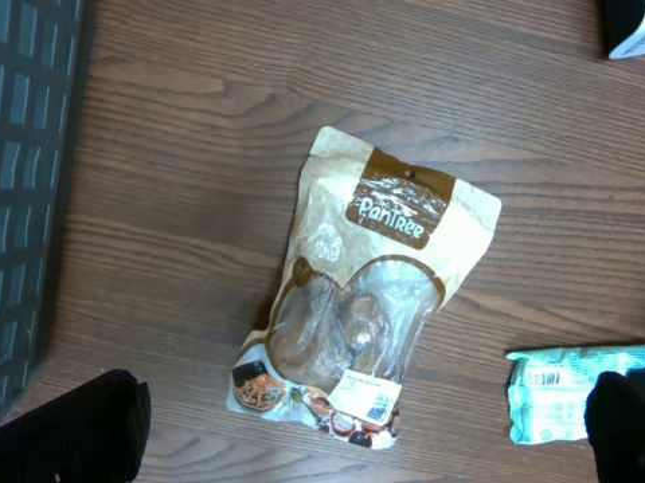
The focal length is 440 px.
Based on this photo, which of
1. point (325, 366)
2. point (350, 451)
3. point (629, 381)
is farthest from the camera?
point (350, 451)

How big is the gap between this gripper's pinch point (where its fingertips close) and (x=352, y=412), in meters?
0.255

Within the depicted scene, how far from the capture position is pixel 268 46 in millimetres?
336

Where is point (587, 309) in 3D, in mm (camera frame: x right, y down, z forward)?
(228, 58, 358)

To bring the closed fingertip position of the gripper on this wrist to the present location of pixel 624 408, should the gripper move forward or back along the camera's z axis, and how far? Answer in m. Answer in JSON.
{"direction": "back", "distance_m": 0.018}

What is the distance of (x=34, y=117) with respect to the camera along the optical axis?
0.261m

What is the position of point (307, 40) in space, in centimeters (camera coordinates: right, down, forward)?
(-1.1, -15.4, 33.5)

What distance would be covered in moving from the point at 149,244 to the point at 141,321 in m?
0.062

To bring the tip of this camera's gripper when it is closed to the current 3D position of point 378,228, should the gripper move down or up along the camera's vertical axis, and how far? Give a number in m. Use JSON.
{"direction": "up", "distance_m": 0.044}

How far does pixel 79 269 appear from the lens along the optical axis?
1.154 feet

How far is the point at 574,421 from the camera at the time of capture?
1.126 feet

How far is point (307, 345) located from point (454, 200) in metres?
0.157

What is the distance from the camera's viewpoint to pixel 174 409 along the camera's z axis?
364 millimetres

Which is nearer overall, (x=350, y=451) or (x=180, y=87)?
(x=180, y=87)

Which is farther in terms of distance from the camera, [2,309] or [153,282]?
[153,282]

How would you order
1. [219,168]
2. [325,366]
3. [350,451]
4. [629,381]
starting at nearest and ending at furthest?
[629,381]
[325,366]
[219,168]
[350,451]

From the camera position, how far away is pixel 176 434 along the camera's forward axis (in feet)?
1.200

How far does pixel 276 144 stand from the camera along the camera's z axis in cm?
34.3

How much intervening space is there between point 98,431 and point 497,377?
34.9 cm

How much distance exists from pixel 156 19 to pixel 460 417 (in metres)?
0.402

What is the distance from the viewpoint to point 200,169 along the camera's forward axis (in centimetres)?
34.4

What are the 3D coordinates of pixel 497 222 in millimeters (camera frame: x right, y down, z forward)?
(144, -16, 349)

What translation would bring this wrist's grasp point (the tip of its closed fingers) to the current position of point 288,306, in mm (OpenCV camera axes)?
(-30, 14, 230)

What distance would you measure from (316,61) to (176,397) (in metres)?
0.291

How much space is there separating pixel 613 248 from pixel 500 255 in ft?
0.327

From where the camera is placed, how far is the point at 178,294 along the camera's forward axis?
35.4 centimetres

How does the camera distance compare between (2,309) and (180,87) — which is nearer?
(2,309)
